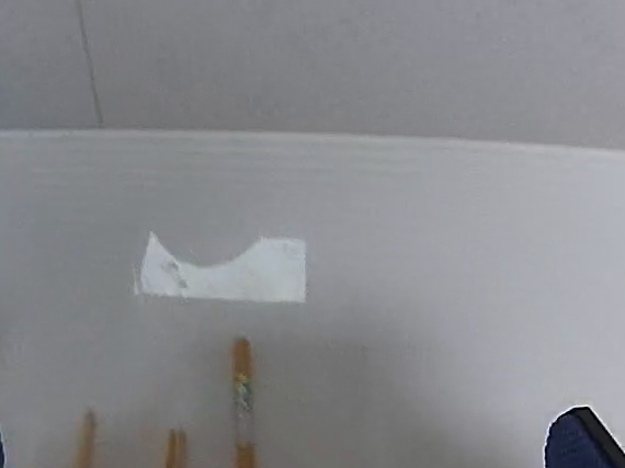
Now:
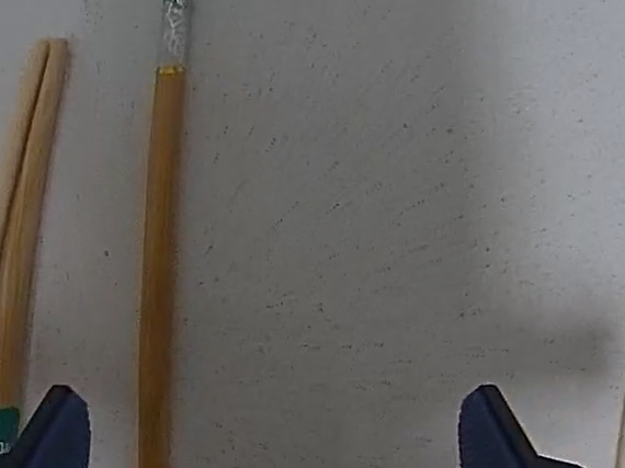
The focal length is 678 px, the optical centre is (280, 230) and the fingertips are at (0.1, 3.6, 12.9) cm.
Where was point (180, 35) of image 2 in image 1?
[249, 426]
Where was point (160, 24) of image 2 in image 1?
[234, 416]
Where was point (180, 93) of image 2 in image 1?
[251, 456]
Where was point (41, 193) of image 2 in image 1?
out of view
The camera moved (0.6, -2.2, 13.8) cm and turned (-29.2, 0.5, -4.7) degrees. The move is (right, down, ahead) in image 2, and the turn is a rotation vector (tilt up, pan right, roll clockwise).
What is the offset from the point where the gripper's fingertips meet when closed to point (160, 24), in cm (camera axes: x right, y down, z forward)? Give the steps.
Match in image 1: (234, 416)
Lens distortion: small
With the camera's turn undone = (234, 416) rotated by (29.2, -0.5, 4.7) degrees = (228, 58)
Shift in x = 228 − 160 = 68 px
Pixels from centre = 228 − 280 = -52 px
Depth = (focal length × move right − pixels from centre × move ahead) ÷ shift = (678 × 0.6 − (-52) × 13.8) ÷ 68 = (406.8 − (-717.6)) ÷ 68 = 1124.4 ÷ 68 = 16.5 cm
Right of the camera ≈ -3.1 cm
Down from the camera ≈ -5.3 cm
From the fingertips = (right, down, depth) − fingertips = (-3.1, -5.3, 16.5) − (0.1, 3.6, 12.9) = (-3.2, -8.9, 3.6) cm
Between the fingers? no
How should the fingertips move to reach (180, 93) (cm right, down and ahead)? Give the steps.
Match in image 1: (251, 456)
Lens distortion: small
With the camera's turn undone = (251, 456) rotated by (29.2, -0.5, 4.7) degrees = (242, 98)
Shift in x = 242 − 180 = 62 px
Pixels from centre = 242 − 280 = -38 px
Depth = (focal length × move right − pixels from centre × move ahead) ÷ shift = (678 × 0.6 − (-38) × 13.8) ÷ 62 = (406.8 − (-524.4)) ÷ 62 = 931.2 ÷ 62 = 15.0 cm
Right of the camera = (x − centre x) × depth ÷ focal length = (180 − 280) × 15.0 ÷ 678 = -2.2 cm
Down from the camera = (y − centre y) × depth ÷ focal length = (93 − 230) × 15.0 ÷ 678 = -3.0 cm
From the fingertips = (right, down, depth) − fingertips = (-2.2, -3.0, 15.0) − (0.1, 3.6, 12.9) = (-2.3, -6.6, 2.1) cm
Between the fingers? no
